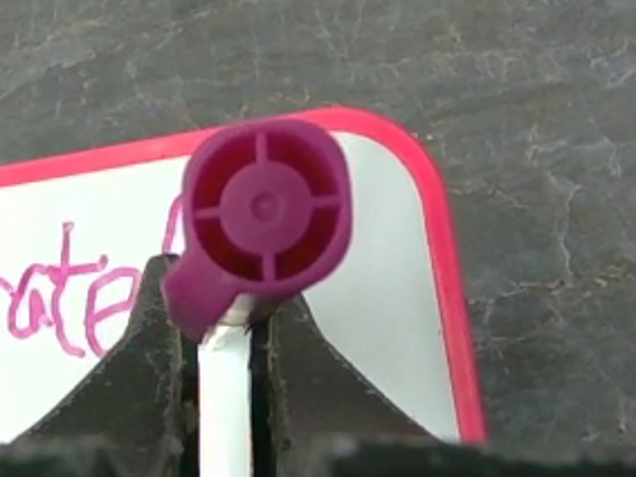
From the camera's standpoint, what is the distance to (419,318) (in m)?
0.205

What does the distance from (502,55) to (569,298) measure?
0.388ft

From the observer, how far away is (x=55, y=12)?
19.20 inches

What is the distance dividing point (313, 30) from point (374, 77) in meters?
0.045

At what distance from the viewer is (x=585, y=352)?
1.136ft

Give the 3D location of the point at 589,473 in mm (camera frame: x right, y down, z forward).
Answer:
(10, 9, 36)

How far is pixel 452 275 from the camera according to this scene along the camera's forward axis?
0.668 ft

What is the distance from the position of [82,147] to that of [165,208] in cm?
24.7

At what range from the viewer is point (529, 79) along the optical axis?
396mm

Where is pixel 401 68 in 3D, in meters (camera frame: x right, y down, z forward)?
(0.039, -0.080, 0.415)

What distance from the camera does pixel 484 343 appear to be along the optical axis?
357 mm

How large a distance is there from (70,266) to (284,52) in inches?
9.42

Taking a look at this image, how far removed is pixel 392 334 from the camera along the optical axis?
0.207 meters

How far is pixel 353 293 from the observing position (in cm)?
20.7

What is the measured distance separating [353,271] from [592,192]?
7.68 inches

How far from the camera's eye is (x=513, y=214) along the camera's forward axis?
37.4cm

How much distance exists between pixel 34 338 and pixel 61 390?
1.5 cm

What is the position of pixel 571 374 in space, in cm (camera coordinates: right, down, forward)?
(9.5, 5.1, 34.5)
